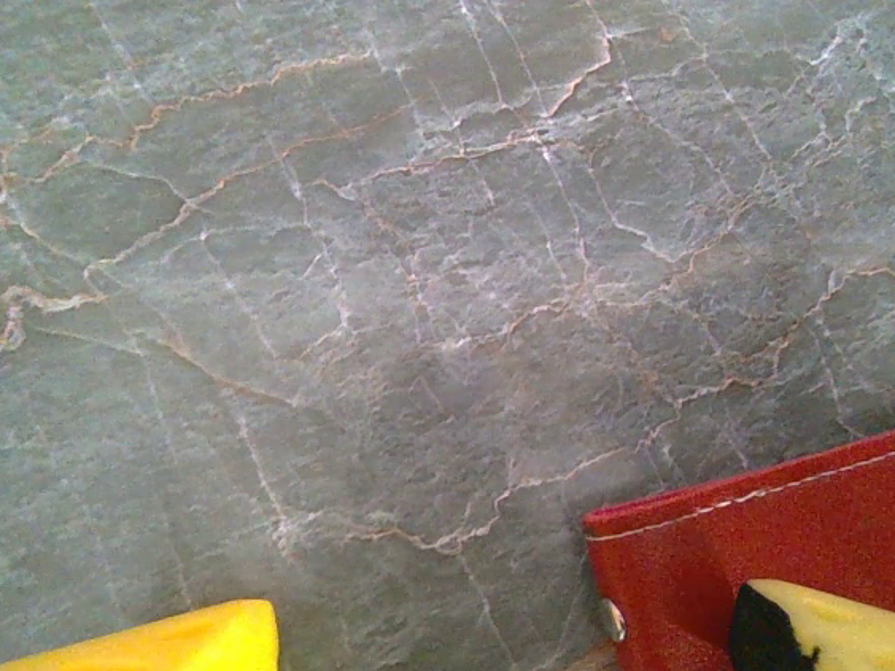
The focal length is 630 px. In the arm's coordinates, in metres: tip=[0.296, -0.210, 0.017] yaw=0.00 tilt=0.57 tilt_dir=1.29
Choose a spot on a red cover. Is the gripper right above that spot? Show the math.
Red cover: at (894, 520)
Where the gripper would land: (496, 601)
Error right in the image ≈ 0.065 m
Error up in the image ≈ 0.012 m
Image right, in the arm's axes = (cos(yaw), sin(yaw)) = (cos(0.00), sin(0.00)) = (1.000, 0.000)
Image up, in the arm's axes = (-sin(yaw), cos(yaw)) = (0.000, 1.000)
Move = error right × image right + error up × image up = 0.065 × (1.000, 0.000) + 0.012 × (0.000, 1.000) = (0.065, 0.012) m
Goal = tip + move = (0.296, -0.210) + (0.065, 0.012) = (0.361, -0.198) m
Distance to move = √(0.065² + 0.012²) = 0.066 m
Lined up (within 0.02 m)? 0.066 ≥ 0.02, so no
